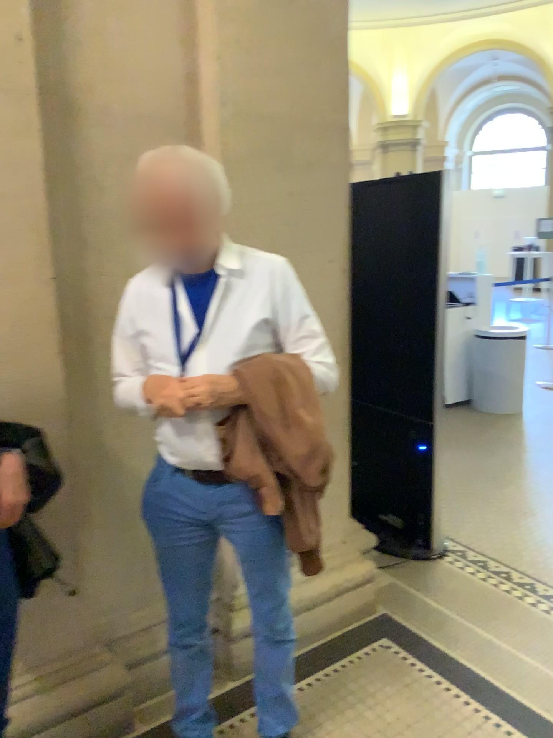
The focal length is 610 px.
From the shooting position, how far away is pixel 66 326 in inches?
73.0

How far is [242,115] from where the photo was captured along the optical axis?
1987 millimetres

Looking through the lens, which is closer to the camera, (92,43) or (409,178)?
(92,43)

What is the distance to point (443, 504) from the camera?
359 cm

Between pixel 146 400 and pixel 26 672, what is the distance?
99cm

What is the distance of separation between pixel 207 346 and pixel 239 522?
0.46m

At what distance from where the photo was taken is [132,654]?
207cm

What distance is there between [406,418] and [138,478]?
1457mm

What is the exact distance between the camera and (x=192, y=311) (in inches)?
59.6

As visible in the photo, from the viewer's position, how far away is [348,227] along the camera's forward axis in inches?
97.0

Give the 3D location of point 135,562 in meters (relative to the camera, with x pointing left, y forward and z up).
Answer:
(0.50, 2.14, -0.68)

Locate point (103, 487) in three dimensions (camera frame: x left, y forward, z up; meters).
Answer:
(0.57, 2.00, -0.39)

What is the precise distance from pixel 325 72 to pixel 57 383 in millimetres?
1401

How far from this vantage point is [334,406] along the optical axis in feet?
7.71

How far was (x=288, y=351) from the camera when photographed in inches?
59.7

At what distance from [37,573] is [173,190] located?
1053 mm

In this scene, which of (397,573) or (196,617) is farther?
(397,573)

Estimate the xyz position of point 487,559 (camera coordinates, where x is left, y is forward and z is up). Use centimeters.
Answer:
(-101, 295, -93)

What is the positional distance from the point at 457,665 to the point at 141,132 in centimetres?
214

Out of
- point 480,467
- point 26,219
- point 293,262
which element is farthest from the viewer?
point 480,467

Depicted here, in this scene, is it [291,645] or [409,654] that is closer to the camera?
[291,645]

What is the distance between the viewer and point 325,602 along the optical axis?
243 cm

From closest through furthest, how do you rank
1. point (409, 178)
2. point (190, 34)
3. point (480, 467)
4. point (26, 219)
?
1. point (26, 219)
2. point (190, 34)
3. point (409, 178)
4. point (480, 467)
